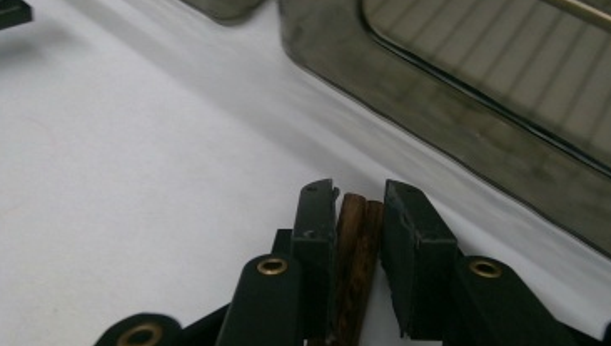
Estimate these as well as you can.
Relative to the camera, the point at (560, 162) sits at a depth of 91 millimetres.
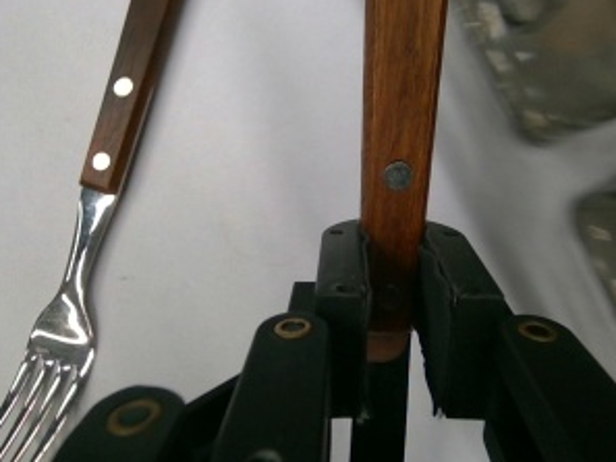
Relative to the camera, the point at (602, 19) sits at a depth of 89 millimetres.
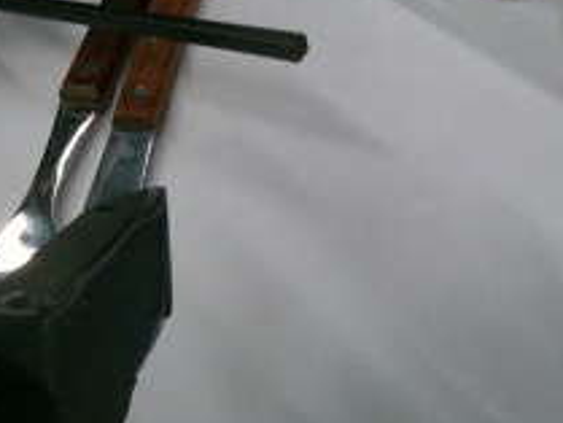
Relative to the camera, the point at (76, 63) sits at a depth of 188 millimetres.
